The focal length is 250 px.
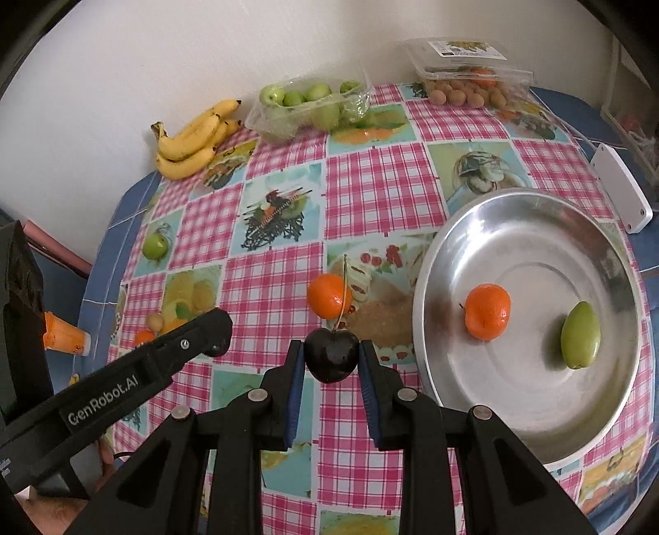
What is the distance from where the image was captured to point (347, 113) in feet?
0.92

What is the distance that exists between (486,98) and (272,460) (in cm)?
52.2

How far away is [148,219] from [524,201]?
0.60 metres

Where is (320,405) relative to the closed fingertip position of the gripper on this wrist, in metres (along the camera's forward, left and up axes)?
(0.063, 0.007, -0.066)

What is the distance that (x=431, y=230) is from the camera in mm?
217

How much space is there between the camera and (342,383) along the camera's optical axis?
19.5 centimetres

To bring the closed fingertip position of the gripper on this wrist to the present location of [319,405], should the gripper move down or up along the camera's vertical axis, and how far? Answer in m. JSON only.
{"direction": "down", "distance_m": 0.065}

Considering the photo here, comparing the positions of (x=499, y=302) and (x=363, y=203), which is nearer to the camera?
(x=499, y=302)

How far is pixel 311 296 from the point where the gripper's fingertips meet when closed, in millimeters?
75

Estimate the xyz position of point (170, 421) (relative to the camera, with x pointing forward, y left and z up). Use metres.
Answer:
(0.061, 0.051, -0.045)

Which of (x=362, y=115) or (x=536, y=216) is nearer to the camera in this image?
(x=536, y=216)

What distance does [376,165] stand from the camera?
10.45 inches

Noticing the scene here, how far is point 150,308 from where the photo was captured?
1.019 feet

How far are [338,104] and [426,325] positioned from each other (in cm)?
28.3

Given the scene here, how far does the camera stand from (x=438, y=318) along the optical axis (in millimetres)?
177

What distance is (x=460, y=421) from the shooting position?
0.221ft

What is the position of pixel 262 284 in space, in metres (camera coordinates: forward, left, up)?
(0.255, 0.067, -0.002)

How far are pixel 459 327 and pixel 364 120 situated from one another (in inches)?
12.00

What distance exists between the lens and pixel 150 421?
238 millimetres

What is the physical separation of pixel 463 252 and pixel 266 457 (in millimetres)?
251

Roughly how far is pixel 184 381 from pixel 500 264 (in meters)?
0.35

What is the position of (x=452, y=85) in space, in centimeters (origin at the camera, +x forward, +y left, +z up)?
(26.3, -18.9, 30.1)

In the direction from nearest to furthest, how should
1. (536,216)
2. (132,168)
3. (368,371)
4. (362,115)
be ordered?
(368,371) → (536,216) → (362,115) → (132,168)

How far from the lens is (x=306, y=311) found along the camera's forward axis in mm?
229

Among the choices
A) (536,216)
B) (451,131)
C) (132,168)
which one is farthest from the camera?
(132,168)

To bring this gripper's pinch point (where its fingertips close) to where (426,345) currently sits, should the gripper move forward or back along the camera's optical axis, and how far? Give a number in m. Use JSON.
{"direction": "forward", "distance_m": 0.028}

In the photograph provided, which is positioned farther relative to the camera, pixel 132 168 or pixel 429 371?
pixel 132 168
